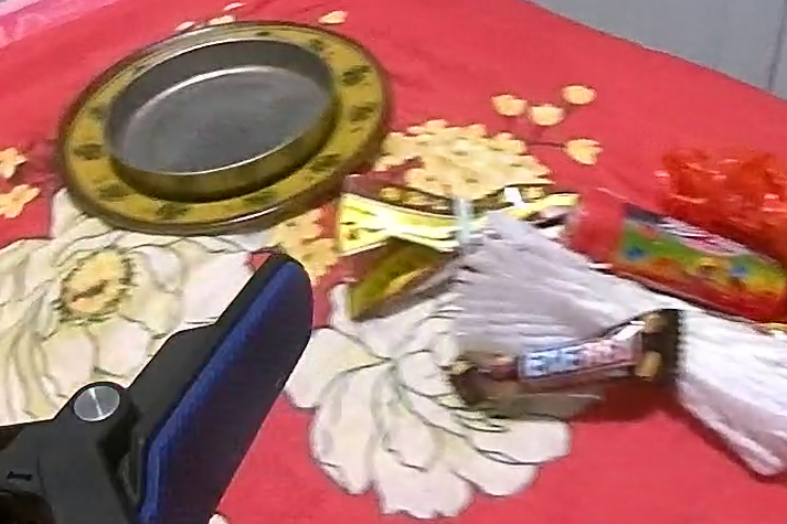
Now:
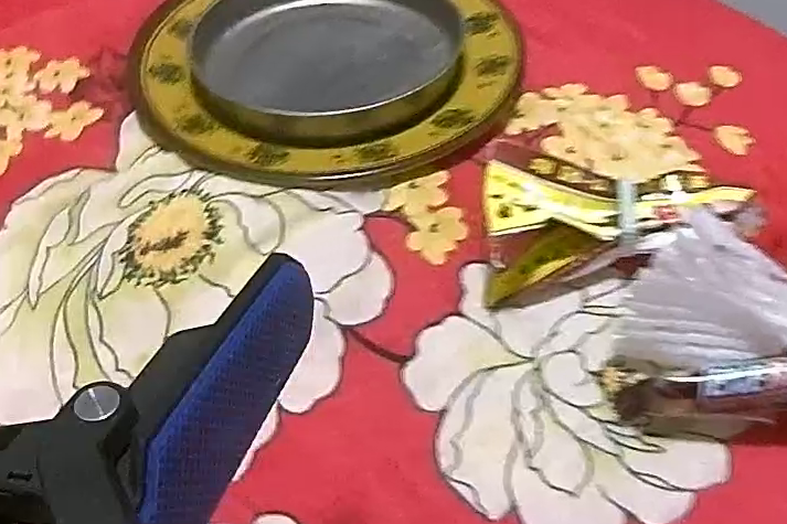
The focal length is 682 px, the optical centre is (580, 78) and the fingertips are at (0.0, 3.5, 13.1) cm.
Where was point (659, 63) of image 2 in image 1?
[515, 91]
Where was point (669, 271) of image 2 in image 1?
[489, 271]
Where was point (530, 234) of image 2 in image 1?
[375, 252]
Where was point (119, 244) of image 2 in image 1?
[54, 296]
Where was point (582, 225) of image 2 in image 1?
[423, 241]
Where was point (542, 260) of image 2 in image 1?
[394, 274]
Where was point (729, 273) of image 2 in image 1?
[538, 267]
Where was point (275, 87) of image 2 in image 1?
[178, 153]
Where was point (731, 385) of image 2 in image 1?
[548, 365]
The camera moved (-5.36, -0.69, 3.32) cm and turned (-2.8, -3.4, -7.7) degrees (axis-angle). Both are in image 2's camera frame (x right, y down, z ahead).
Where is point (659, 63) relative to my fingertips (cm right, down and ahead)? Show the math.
Match in image 1: (515, 91)
Lens distortion: small
Corrected for the turn = (515, 91) rotated by (2.8, 3.4, 7.7) degrees = (557, 52)
Shift in x = 557 - 659 = -102 px
Pixels from centre = 557 - 580 = -23 px
Depth = (focal length × move right - pixels from centre × move ahead) / shift = (682 × (-5.36) - (-23) × 3.32) / (-102) = (-3655.52 - (-76.36)) / (-102) = -3579.16 / (-102) = 35.1 cm
Right of the camera = (x - centre x) × depth / focal length = (659 - 580) × 35.1 / 682 = 4.1 cm
Down from the camera = (y - centre y) × depth / focal length = (63 - 78) × 35.1 / 682 = -0.8 cm
From the fingertips = (right, down, depth) - fingertips = (4.1, -0.8, 35.1) - (0.0, 3.5, 13.1) = (4.1, -4.3, 22.0) cm
Between the fingers? no
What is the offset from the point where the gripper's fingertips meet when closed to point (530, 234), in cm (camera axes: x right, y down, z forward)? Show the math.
Match in image 1: (375, 252)
Lens distortion: too large to triangulate
Depth ≈ 21.9 cm
Right of the camera = (x - centre x) × depth / focal length = (530 - 580) × 21.9 / 682 = -1.6 cm
Down from the camera = (y - centre y) × depth / focal length = (234 - 78) × 21.9 / 682 = 5.0 cm
From the fingertips = (right, down, depth) - fingertips = (-1.6, 5.0, 21.9) - (0.0, 3.5, 13.1) = (-1.6, 1.5, 8.8) cm
Between the fingers? no
